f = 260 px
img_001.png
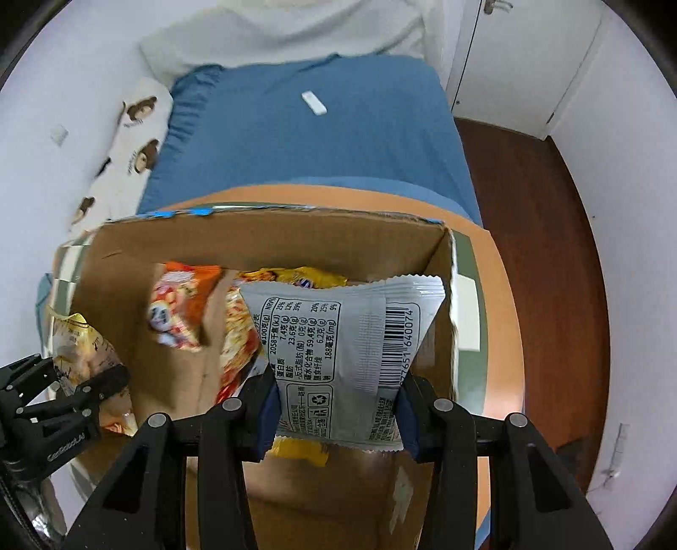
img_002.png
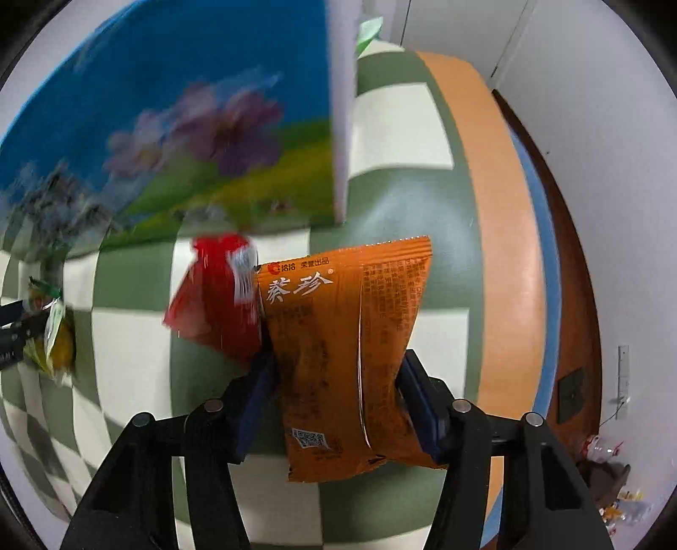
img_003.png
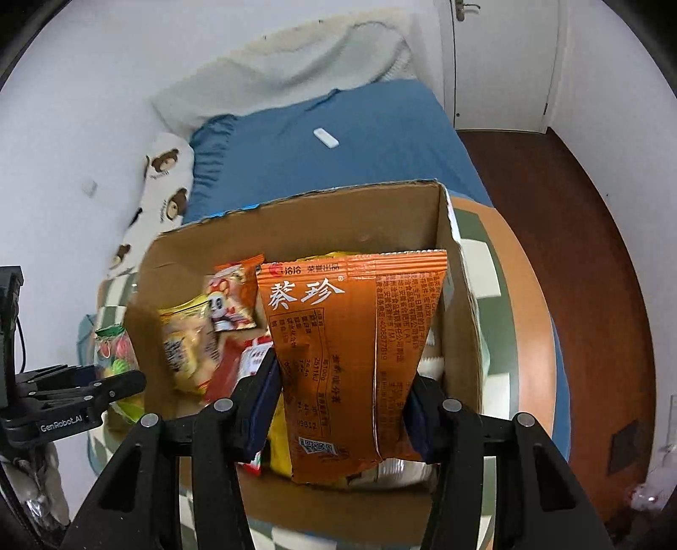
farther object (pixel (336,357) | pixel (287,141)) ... pixel (287,141)
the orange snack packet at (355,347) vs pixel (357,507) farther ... pixel (357,507)
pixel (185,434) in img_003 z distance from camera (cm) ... 6.2
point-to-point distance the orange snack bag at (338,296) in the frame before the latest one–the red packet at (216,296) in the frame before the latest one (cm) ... 4.8
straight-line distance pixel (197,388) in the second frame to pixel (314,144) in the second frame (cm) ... 11.9
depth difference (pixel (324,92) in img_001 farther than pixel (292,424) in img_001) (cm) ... 69.7
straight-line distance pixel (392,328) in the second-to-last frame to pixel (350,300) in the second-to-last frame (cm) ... 1.6
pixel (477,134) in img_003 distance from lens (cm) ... 137.2
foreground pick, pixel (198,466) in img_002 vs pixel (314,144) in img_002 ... pixel (198,466) in img_002
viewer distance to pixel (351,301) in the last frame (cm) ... 8.5
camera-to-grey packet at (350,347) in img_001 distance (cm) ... 9.5
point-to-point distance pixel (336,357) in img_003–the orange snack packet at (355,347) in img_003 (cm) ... 0.8
